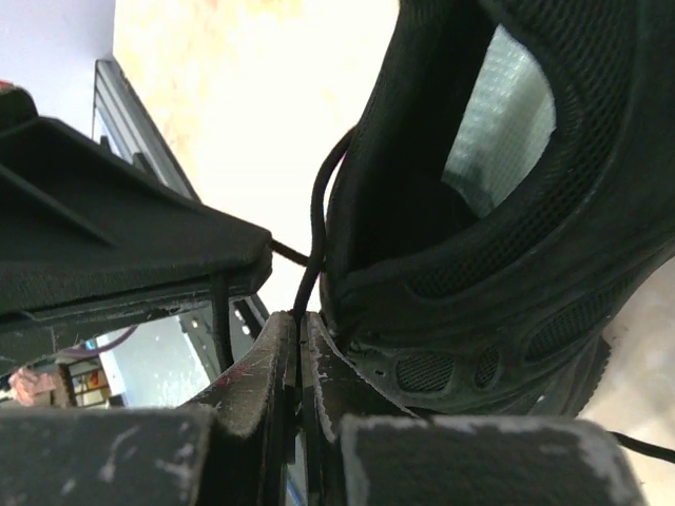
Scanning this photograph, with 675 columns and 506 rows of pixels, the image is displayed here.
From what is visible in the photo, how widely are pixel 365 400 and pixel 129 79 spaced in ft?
1.969

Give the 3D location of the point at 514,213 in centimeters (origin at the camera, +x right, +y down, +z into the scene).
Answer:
(3.9, -0.9, 10.3)

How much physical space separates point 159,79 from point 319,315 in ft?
1.471

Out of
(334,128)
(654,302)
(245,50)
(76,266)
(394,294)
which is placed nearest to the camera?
(76,266)

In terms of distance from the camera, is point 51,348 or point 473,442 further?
point 51,348

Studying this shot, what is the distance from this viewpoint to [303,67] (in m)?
0.297

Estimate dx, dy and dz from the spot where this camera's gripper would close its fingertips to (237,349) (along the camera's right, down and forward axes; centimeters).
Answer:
(-8.0, 6.8, 27.1)

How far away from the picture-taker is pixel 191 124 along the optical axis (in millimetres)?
440

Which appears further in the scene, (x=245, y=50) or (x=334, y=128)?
(x=245, y=50)

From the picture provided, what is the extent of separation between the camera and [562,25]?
3.07 inches

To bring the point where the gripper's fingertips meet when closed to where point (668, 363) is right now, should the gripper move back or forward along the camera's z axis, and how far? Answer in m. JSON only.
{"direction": "forward", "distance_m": 0.019}

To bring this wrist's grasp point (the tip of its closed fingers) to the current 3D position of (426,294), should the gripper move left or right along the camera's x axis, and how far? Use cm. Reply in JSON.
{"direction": "right", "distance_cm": 3.6}

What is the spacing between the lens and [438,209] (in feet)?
0.504

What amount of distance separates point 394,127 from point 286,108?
20.0cm

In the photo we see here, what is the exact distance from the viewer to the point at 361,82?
0.853ft

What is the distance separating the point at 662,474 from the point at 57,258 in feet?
0.708

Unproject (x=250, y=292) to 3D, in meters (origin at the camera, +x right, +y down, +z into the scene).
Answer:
(-0.023, 0.010, 0.119)

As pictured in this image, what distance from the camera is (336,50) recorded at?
27.1 cm

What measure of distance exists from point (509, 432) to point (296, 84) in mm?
302

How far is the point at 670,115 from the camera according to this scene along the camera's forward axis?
88 mm

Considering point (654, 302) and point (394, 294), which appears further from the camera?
point (654, 302)

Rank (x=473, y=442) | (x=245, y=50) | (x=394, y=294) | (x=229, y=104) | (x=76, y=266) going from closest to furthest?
(x=473, y=442)
(x=76, y=266)
(x=394, y=294)
(x=245, y=50)
(x=229, y=104)

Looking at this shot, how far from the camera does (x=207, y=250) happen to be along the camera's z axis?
4.37 inches

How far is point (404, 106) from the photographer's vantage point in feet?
0.438

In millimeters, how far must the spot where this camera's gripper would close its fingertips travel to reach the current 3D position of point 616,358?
125

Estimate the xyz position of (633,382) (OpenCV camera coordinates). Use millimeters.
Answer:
(111, 49, 177)

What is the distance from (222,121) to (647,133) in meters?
0.354
